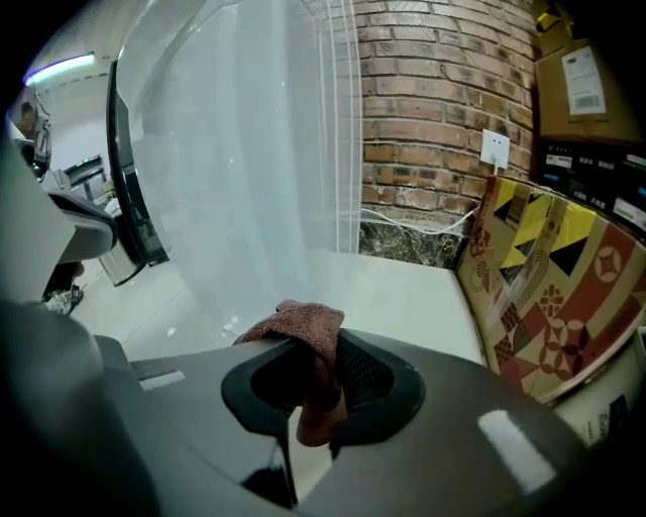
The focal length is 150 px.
Looking through the camera, the spot at (399, 138) is about 322 mm away.
Looking through the camera, the reddish-brown cloth at (302, 328) is about 88 mm away.
Looking through the camera, the spot at (315, 309) is about 101 mm away.
Looking through the camera, the spot at (390, 320) is about 326 mm away.
Looking through the camera, the spot at (371, 270) is about 469 mm away.
Looking through the camera, the spot at (379, 250) is about 499 mm away.
Going straight from the reddish-brown cloth at (302, 328) to the spot at (371, 270) covers 413 mm.
